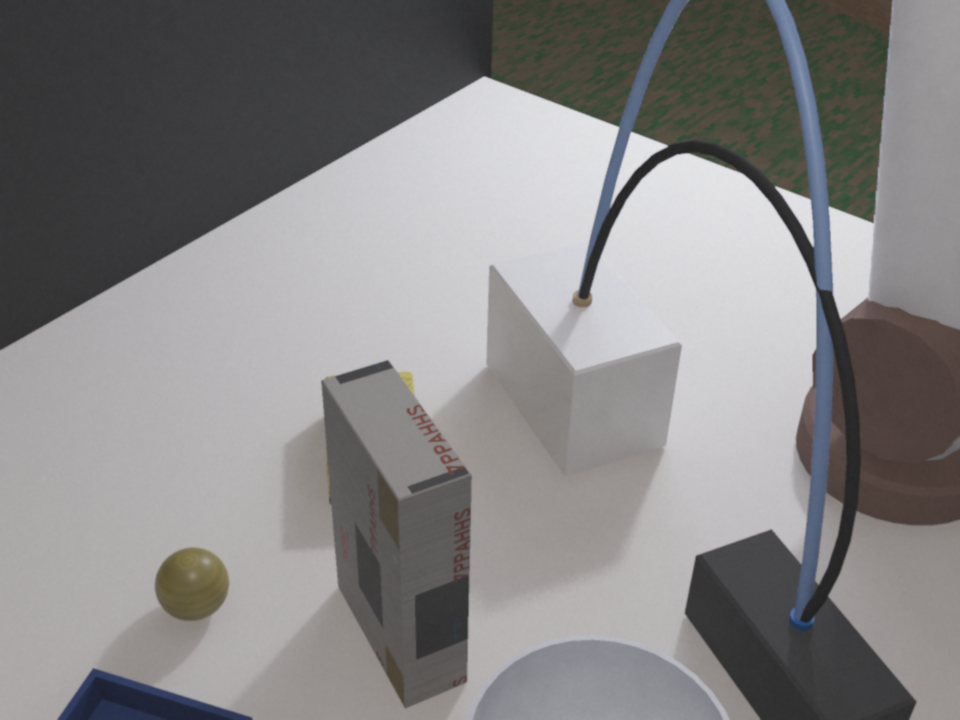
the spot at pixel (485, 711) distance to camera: 635 millimetres
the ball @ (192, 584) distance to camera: 697 millimetres
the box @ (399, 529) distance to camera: 587 millimetres
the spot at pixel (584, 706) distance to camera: 667 millimetres
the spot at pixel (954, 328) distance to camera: 728 millimetres
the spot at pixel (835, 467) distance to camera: 795 millimetres
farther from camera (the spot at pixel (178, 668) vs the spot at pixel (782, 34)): the spot at pixel (178, 668)
